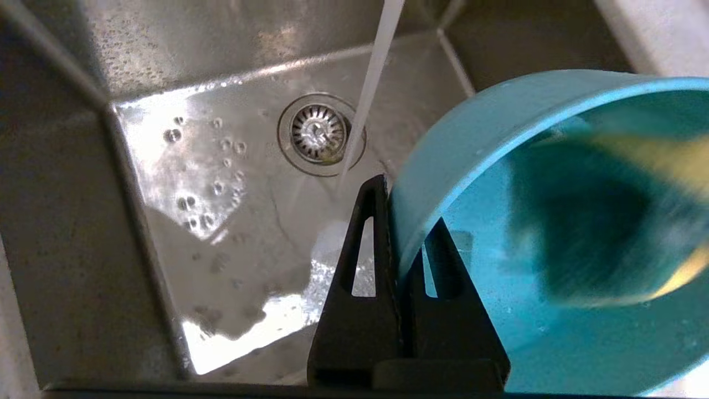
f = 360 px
camera to the spot at column 154, row 185 distance pls
(1) 951 millimetres
(2) 268 millimetres
(3) 623 millimetres
(4) 408 millimetres
4
Determine whether the spot at column 621, row 361 or the spot at column 76, row 291 is closer to the camera.
(1) the spot at column 621, row 361
(2) the spot at column 76, row 291
1
Looking at this photo, what's the depth of the spot at column 166, row 270?
(1) 798 millimetres
(2) 391 millimetres
2
